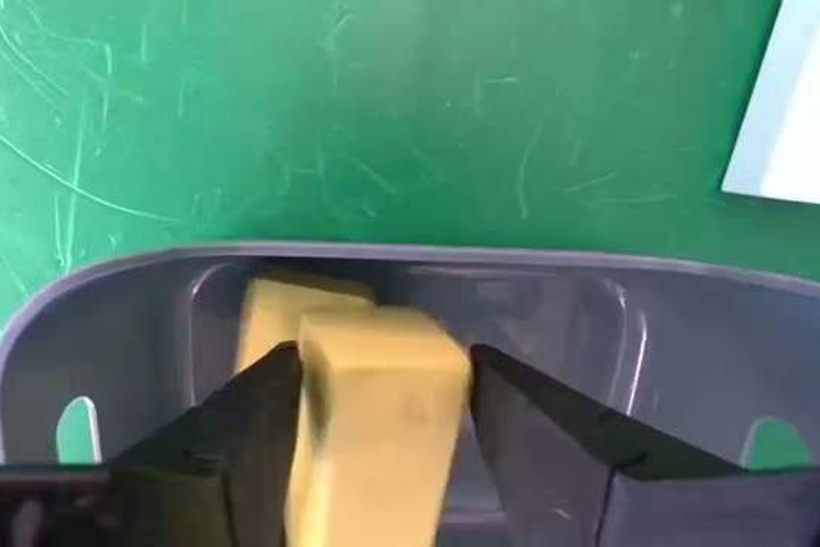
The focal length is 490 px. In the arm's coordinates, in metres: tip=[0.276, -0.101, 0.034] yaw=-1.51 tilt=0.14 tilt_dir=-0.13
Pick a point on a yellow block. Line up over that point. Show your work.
Yellow block: pixel (389, 371)
Going straight down, the gripper lands at: (387, 363)
Error right in the image ≈ -0.002 m
Error up in the image ≈ 0.005 m
Image right, in the arm's axes = (cos(yaw), sin(yaw)) = (cos(-1.51), sin(-1.51)) = (0.061, -0.998)
Image up, in the arm's axes = (-sin(yaw), cos(yaw)) = (0.998, 0.061)
Move = error right × image right + error up × image up = -0.002 × (0.061, -0.998) + 0.005 × (0.998, 0.061) = (0.005, 0.002) m
Target = tip + move = (0.276, -0.101) + (0.005, 0.002) = (0.281, -0.099) m
Distance to move = √(0.005² + 0.002²) = 0.005 m
Already lined up (within 0.02 m)? 0.005 < 0.02, so yes
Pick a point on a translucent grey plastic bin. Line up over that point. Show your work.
Translucent grey plastic bin: pixel (682, 339)
Going straight down, the gripper lands at: (387, 363)
Error right in the image ≈ 0.089 m
Error up in the image ≈ -0.005 m, ignoring height (the point only appears above the landing spot because of the viewpoint)
Image right, in the arm's axes = (cos(yaw), sin(yaw)) = (cos(-1.51), sin(-1.51)) = (0.061, -0.998)
Image up, in the arm's axes = (-sin(yaw), cos(yaw)) = (0.998, 0.061)
Move = error right × image right + error up × image up = 0.089 × (0.061, -0.998) + (-0.005) × (0.998, 0.061) = (0.000, -0.089) m
Target = tip + move = (0.276, -0.101) + (0.000, -0.089) = (0.276, -0.190) m
Distance to move = √(0.000² + (-0.089)²) = 0.089 m
Already lined up (within 0.02 m)? 0.089 ≥ 0.02, so no
